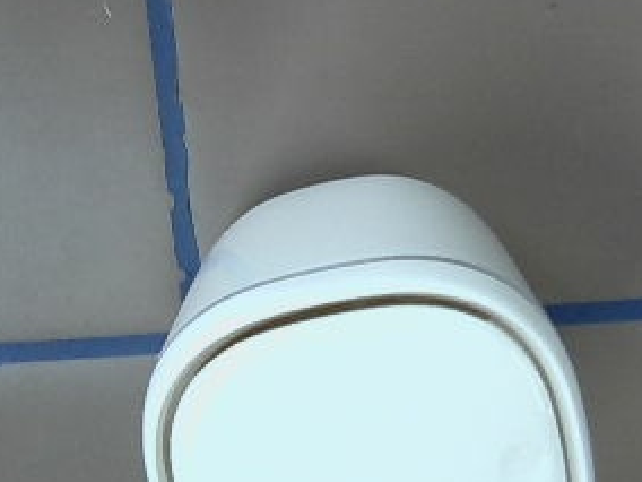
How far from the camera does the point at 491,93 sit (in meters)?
0.41

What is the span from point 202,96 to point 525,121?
0.422 ft

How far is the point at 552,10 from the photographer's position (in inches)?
15.74

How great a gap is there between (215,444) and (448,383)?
0.231 ft

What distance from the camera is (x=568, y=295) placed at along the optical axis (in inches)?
17.28

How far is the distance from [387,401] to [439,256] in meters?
0.04

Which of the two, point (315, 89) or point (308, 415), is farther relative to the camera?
point (315, 89)

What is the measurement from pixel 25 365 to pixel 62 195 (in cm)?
7.9

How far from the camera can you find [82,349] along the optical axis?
448 millimetres

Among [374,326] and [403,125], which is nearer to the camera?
[374,326]

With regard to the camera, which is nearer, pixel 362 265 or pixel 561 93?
pixel 362 265

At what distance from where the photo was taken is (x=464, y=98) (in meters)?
0.41

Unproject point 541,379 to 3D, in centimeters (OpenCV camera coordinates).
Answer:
(6.4, 4.0, 30.4)

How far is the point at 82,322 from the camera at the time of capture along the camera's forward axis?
443mm

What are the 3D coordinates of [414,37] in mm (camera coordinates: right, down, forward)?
(36, -79, 403)

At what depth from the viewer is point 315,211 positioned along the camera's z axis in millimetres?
378

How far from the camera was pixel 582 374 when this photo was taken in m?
0.45

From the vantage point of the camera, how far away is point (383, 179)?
1.362 ft

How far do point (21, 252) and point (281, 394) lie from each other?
0.577ft

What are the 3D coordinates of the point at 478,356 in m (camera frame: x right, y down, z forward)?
(0.045, 0.033, 0.300)

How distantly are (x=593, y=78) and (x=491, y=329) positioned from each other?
15.4 cm
